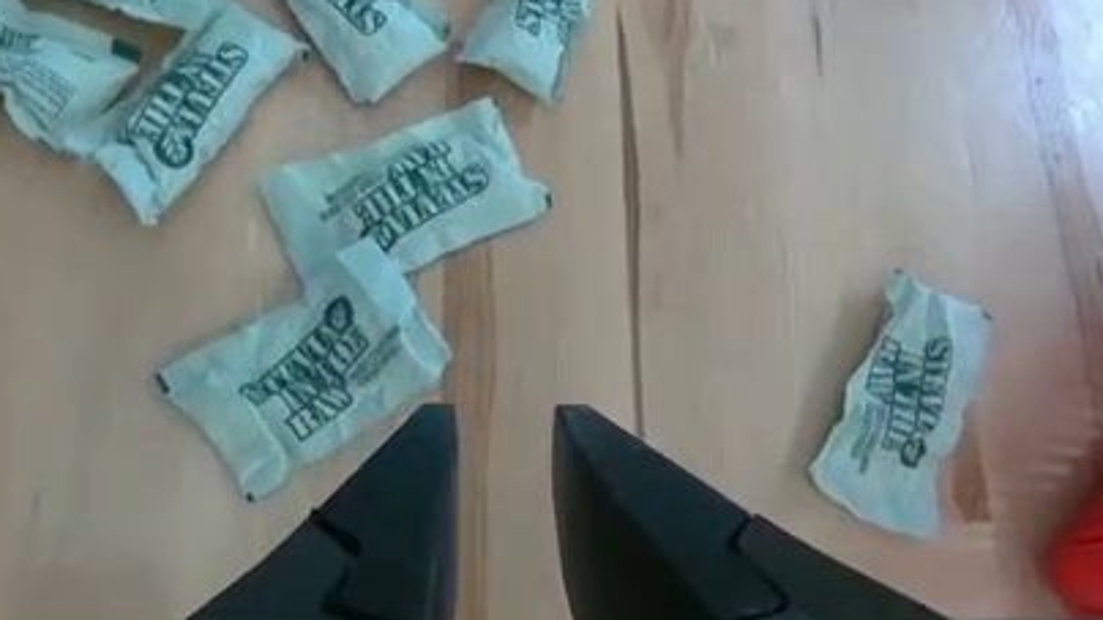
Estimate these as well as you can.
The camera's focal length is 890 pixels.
End to end, the packet seen at (285, 389) spans about 1.9 in.
The packet seen at (285, 389) has a width of 1.2 in.
The estimated depth of the packet seen at (285, 389) from the camera is 7.1 in.
